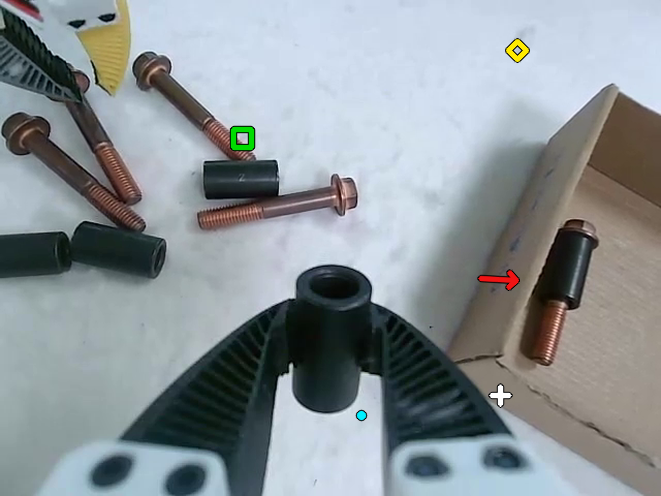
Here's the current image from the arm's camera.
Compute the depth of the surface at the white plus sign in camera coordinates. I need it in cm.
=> Approx. 19.5 centimetres.
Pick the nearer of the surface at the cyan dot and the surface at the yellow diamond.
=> The surface at the cyan dot.
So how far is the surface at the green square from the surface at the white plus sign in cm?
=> Approx. 16.6 centimetres.
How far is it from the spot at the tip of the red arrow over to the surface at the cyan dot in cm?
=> Approx. 8.4 centimetres.
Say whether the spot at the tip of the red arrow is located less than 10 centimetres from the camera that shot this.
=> No.
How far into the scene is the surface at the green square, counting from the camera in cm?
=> Approx. 22.7 centimetres.
